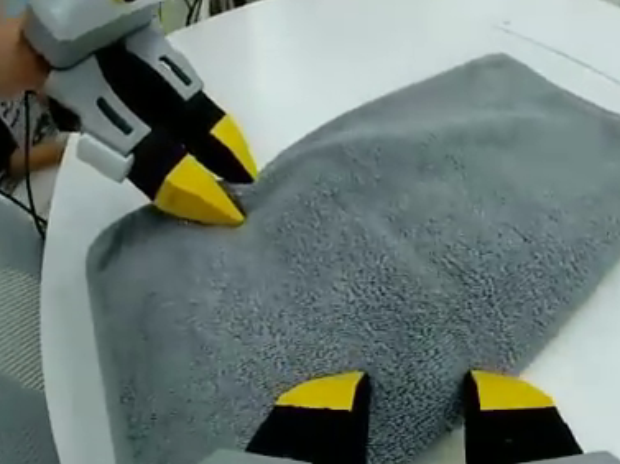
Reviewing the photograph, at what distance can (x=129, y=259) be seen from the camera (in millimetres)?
186

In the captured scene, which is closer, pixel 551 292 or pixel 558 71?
pixel 551 292

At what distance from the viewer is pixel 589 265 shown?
0.118 meters

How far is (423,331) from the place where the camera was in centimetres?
12.2

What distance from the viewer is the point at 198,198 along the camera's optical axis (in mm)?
172

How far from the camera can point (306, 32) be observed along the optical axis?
0.419m

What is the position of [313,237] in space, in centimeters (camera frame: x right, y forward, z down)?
(0.2, 16.5, 0.3)

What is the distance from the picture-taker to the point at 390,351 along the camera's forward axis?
122mm

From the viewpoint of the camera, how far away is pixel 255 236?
17.6cm

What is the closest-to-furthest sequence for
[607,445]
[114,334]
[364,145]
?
[607,445] < [114,334] < [364,145]

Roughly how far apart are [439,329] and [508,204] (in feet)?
0.240

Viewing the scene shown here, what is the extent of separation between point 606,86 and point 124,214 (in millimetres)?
449

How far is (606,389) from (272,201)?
0.186m

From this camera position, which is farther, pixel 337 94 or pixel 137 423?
pixel 337 94

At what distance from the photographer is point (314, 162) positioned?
195mm

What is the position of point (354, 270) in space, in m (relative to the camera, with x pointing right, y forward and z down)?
(0.019, 0.147, 0.016)

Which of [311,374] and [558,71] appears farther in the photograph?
[558,71]

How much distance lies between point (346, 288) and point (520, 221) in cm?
8.5

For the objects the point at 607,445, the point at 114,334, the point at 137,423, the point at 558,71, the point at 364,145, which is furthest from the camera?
the point at 558,71

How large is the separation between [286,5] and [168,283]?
59.9 cm

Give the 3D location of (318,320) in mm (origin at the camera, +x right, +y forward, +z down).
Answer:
(2, 138, 35)

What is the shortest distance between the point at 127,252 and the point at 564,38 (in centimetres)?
53.2

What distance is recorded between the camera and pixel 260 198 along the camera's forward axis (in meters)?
0.194
